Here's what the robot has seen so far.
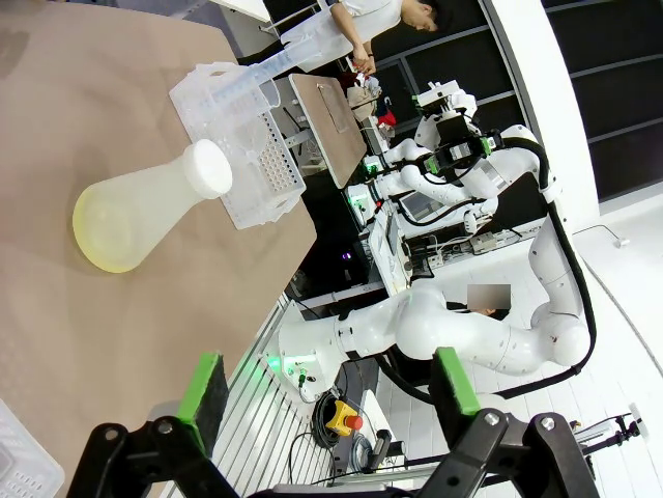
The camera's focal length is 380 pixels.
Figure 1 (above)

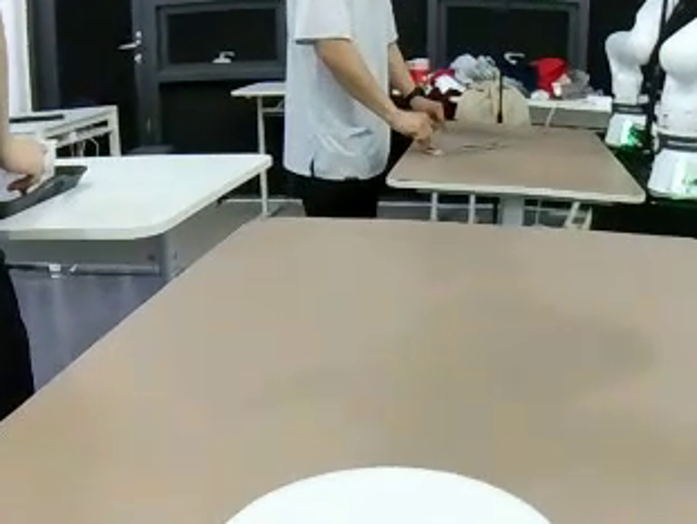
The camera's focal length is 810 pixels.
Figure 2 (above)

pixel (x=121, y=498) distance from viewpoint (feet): 1.4
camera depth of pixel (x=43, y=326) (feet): 10.0
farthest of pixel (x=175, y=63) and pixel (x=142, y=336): pixel (x=175, y=63)
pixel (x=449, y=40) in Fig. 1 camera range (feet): 12.2
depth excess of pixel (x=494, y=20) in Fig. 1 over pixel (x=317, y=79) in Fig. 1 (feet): 4.1
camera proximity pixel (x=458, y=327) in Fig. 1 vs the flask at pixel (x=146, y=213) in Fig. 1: flask at pixel (x=146, y=213) in Fig. 1
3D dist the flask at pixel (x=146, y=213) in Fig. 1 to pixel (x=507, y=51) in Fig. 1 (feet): 14.3
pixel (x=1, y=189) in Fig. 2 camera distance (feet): 4.0
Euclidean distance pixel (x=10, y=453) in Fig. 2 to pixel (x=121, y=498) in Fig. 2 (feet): 0.3
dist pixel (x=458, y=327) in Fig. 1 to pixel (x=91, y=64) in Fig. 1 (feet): 2.5
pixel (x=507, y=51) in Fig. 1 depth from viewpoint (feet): 11.2
